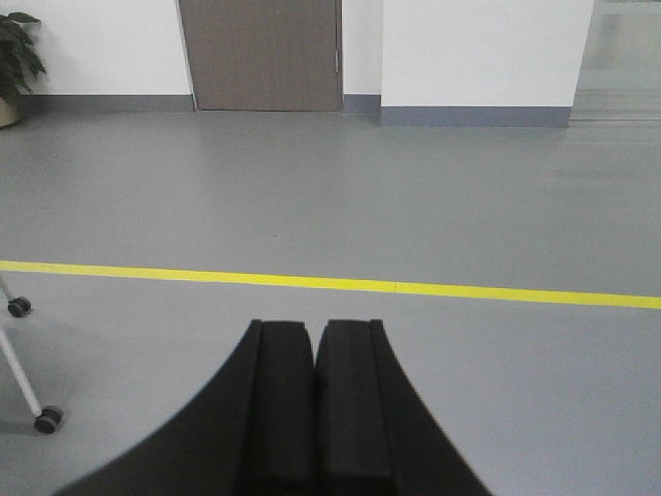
1. What's the camera's distance to the white wall located at 475,53? (Unit: cm)
About 253 cm.
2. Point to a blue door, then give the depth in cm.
I don't see a blue door.
3. Judging from the image, how far is the spot at 343,29 from the spot at 194,33? (Unit: cm)
About 86 cm.
